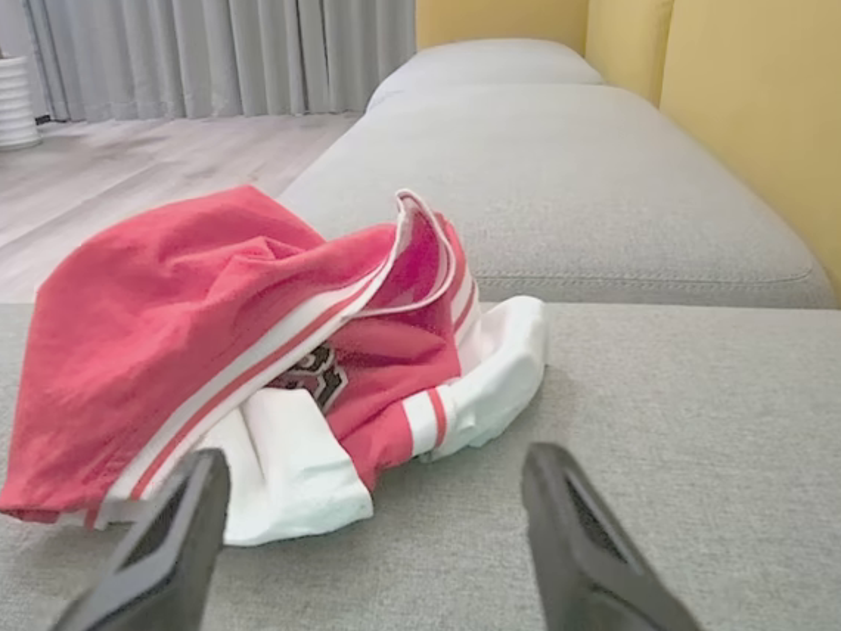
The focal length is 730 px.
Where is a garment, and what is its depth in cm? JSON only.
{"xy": [269, 342], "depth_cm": 24.3}
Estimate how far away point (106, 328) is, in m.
0.244
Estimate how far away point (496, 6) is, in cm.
246.1
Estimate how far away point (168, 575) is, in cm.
8.1
